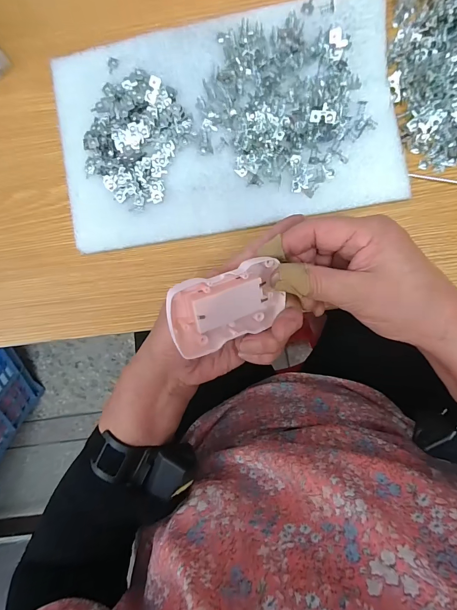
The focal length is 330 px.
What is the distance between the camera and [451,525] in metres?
0.206

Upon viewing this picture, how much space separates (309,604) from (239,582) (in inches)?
1.77

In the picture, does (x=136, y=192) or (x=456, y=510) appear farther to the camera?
(x=136, y=192)

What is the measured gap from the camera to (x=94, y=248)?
0.317m

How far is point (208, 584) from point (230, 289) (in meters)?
0.186

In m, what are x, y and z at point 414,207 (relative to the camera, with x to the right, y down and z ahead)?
(0.166, -0.087, 0.292)

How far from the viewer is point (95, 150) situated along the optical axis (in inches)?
12.08

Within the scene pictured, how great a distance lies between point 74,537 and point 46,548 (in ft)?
0.080

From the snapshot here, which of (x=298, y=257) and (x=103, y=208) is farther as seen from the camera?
(x=103, y=208)

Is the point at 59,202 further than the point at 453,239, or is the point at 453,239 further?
the point at 59,202

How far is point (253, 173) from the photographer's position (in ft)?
0.963

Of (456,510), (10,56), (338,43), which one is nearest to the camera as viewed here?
(456,510)

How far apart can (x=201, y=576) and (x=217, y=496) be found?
6.3cm

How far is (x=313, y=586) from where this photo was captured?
19.3 centimetres

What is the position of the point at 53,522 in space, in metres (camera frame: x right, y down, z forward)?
(-0.164, 0.203, 0.305)

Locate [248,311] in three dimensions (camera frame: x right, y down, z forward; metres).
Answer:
(0.014, 0.005, 0.234)

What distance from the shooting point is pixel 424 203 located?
29.1 cm

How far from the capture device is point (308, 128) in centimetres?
28.3

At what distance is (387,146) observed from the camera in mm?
284

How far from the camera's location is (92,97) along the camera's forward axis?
308 mm

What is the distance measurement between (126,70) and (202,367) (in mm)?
282

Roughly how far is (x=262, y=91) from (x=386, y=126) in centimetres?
11.2

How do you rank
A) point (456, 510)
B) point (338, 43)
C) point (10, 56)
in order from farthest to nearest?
point (10, 56)
point (338, 43)
point (456, 510)
